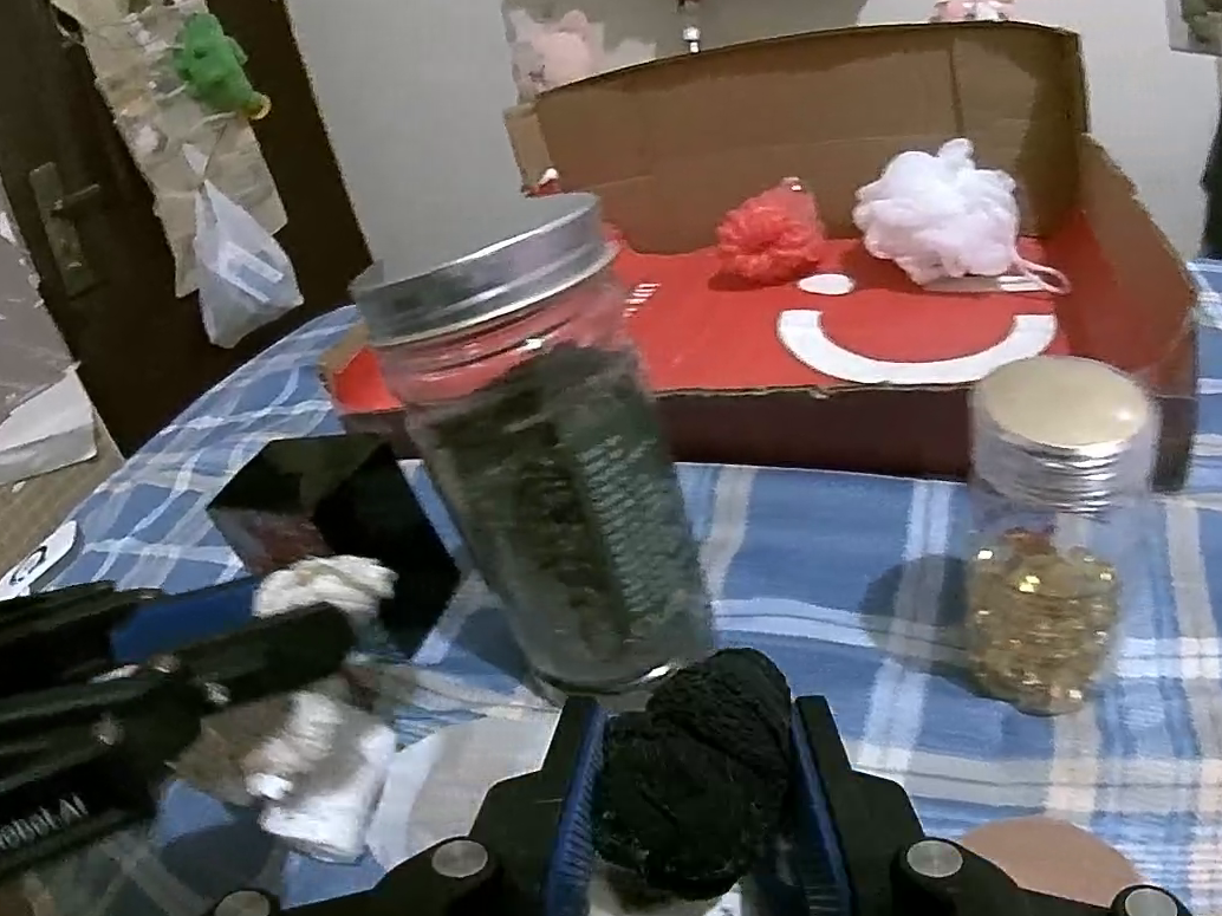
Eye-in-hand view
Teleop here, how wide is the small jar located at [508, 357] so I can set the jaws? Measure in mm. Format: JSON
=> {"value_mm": 52}
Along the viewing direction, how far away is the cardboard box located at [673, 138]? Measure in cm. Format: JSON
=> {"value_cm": 43.3}
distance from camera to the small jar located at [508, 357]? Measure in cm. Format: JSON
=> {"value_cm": 13.4}
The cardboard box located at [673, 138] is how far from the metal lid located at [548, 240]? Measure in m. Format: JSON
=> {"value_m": 0.370}
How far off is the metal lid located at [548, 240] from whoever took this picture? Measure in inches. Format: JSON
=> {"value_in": 5.0}
